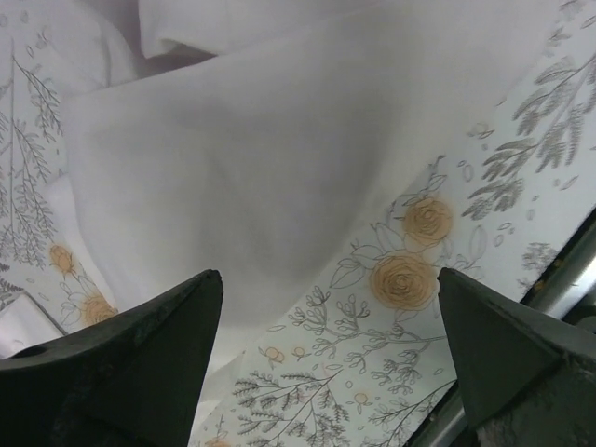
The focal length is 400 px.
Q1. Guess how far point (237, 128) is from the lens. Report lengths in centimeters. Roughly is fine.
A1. 23 cm.

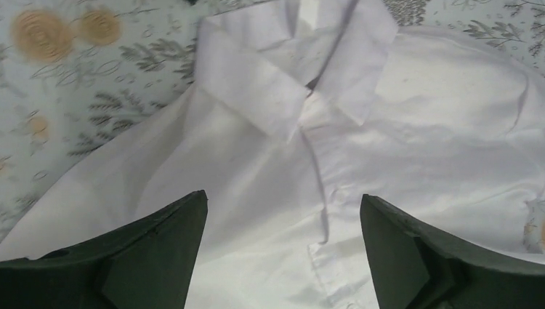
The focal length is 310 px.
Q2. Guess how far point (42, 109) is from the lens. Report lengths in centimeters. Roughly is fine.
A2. 24 cm.

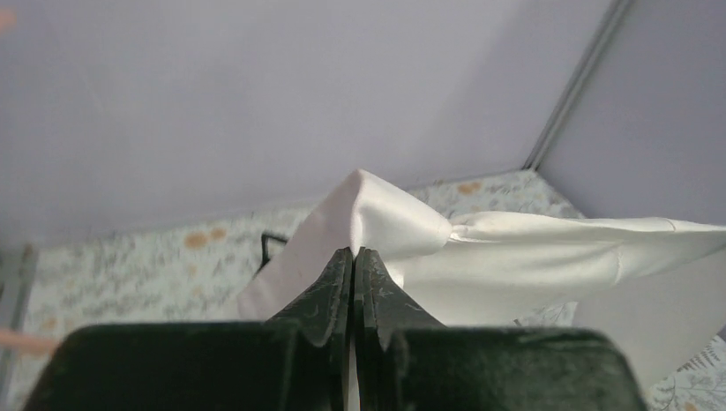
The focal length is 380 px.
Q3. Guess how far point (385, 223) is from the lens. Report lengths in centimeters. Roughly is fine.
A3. 15 cm.

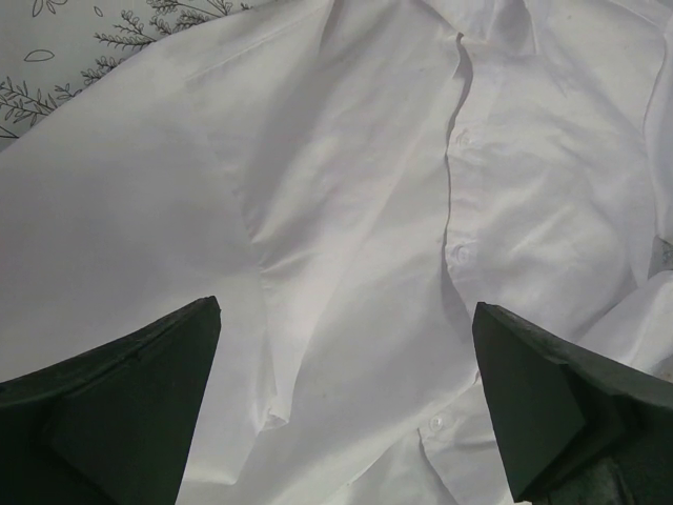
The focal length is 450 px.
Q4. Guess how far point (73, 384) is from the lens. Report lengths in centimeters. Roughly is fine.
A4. 8 cm.

